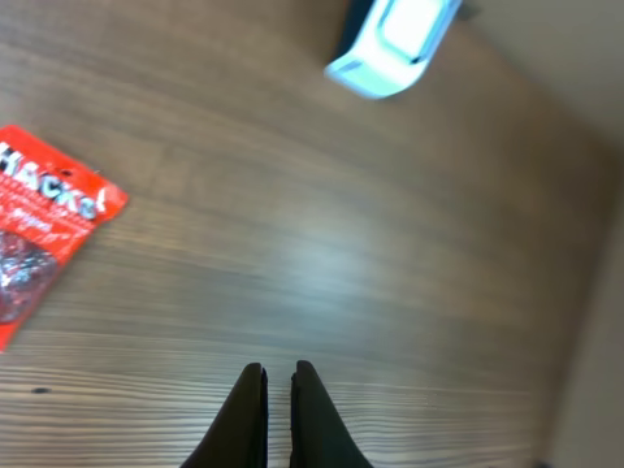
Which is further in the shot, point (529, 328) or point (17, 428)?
point (529, 328)

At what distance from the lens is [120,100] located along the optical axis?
35.7cm

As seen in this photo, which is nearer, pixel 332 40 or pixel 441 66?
pixel 332 40

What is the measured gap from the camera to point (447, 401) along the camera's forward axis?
0.695 meters

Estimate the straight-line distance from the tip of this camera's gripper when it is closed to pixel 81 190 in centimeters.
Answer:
29.9

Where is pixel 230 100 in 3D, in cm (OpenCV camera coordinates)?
(-8.1, -13.2, 41.3)

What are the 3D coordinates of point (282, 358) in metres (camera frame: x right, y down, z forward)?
(-0.035, 0.147, 0.497)

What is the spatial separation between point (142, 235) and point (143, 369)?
135 millimetres

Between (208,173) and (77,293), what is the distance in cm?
16.3

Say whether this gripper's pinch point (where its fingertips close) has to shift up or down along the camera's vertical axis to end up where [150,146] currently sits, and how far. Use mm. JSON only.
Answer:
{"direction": "up", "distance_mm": 115}

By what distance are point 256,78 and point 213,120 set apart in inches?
2.51

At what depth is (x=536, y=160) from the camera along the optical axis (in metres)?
0.721

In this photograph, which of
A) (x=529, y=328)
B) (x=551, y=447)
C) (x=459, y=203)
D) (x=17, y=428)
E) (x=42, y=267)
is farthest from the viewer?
(x=551, y=447)

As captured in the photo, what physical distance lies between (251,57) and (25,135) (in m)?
0.220

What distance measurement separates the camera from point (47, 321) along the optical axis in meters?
0.350

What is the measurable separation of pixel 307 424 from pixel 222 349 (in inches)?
16.08

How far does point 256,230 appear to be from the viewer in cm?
45.1

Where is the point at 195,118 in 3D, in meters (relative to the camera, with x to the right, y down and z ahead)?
(-0.112, -0.110, 0.396)

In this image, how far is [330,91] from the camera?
0.475 meters

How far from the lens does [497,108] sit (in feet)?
2.111

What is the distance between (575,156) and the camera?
2.583 feet

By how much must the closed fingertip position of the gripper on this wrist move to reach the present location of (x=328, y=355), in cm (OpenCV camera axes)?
(2.7, 11.9, 44.0)

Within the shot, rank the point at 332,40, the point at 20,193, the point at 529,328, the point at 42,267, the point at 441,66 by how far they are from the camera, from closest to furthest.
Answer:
the point at 20,193
the point at 42,267
the point at 332,40
the point at 441,66
the point at 529,328

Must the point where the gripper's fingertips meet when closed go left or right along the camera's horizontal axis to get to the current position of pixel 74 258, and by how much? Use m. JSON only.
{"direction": "left", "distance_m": 0.201}

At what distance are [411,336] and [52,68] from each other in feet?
1.763

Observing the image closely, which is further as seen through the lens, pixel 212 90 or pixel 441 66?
pixel 441 66

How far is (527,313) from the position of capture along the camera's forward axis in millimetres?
787
